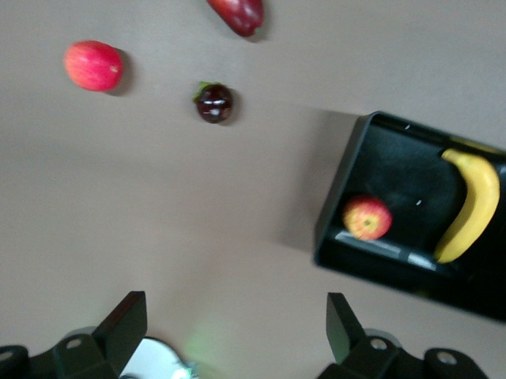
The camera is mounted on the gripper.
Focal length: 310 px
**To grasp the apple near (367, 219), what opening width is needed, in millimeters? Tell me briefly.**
Best guess: 74 mm.

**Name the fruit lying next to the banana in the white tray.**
The tray is black, not white, and the fruit in it with the banana is a red apple.

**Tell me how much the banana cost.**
I can't tell the banana's price from a photo.

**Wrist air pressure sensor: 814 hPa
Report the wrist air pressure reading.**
814 hPa

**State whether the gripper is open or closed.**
It is open.

